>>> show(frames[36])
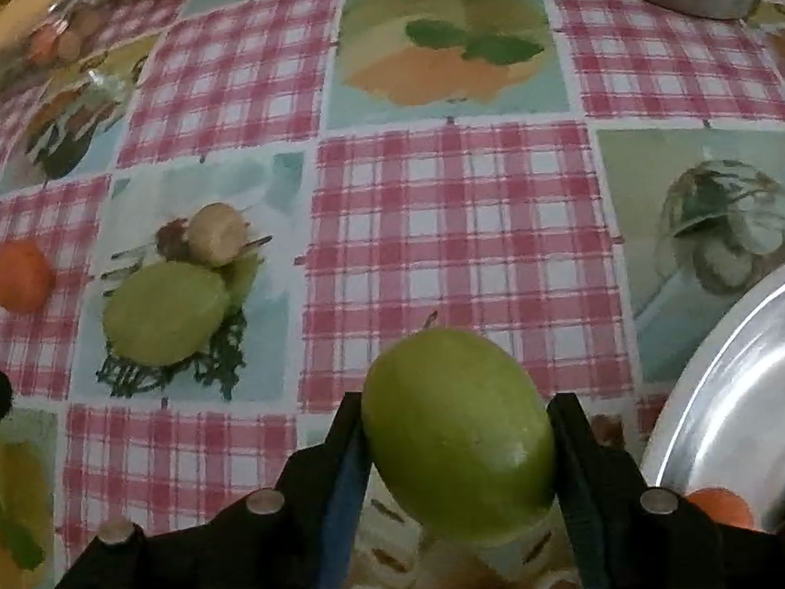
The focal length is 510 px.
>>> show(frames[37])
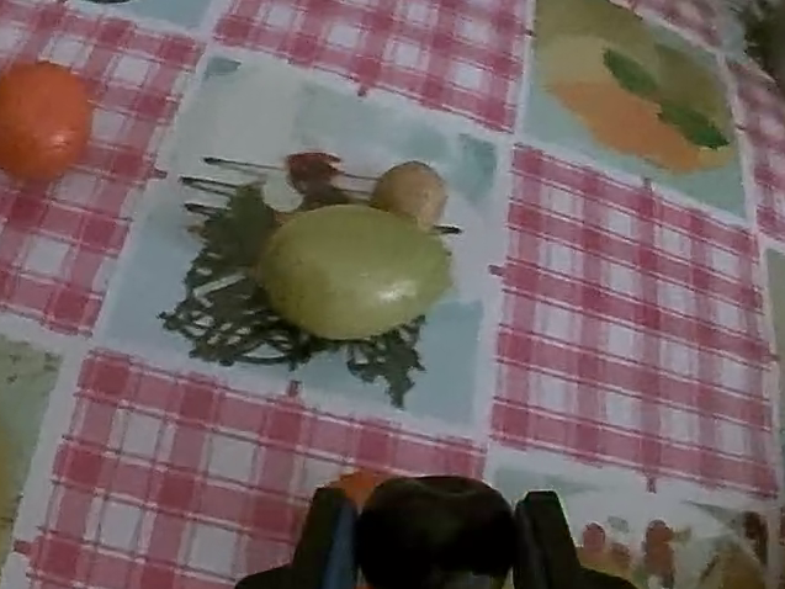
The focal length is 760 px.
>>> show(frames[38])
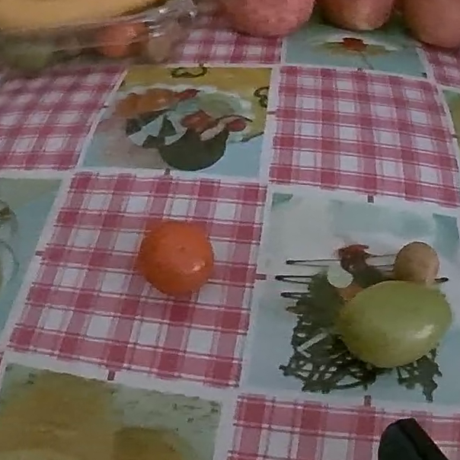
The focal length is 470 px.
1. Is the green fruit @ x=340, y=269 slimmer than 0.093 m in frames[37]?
Yes.
